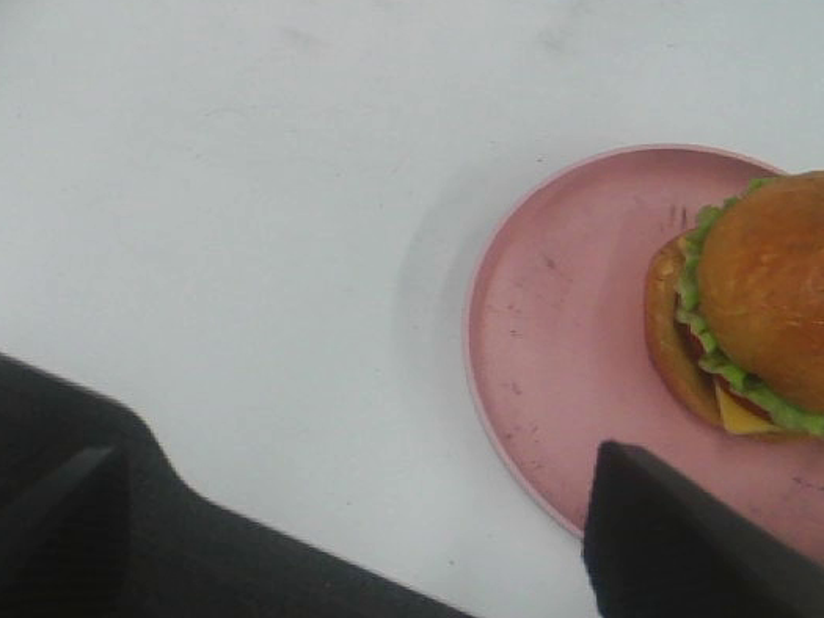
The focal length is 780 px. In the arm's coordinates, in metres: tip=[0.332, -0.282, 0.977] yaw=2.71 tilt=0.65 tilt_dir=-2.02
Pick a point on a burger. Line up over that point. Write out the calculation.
Burger: at (768, 300)
Spot straight below the gripper: (334, 522)
Offset right in the picture ≈ 0.163 m
Offset up in the picture ≈ 0.082 m
Picture right, in the arm's axes = (cos(yaw), sin(yaw)) = (cos(2.71), sin(2.71)) = (-0.908, 0.418)
Picture up, in the arm's axes = (-sin(yaw), cos(yaw)) = (-0.418, -0.908)
Move = offset right * picture right + offset up * picture up = 0.163 * (-0.908, 0.418) + 0.082 * (-0.418, -0.908) = (-0.182, -0.006) m
New position = tip + move = (0.332, -0.282) + (-0.182, -0.006) = (0.150, -0.288) m
Distance to move = sqrt((-0.182)^2 + (-0.006)^2) = 0.182 m
Lined up already (within 0.02 m)? 0.182 >= 0.02, so no
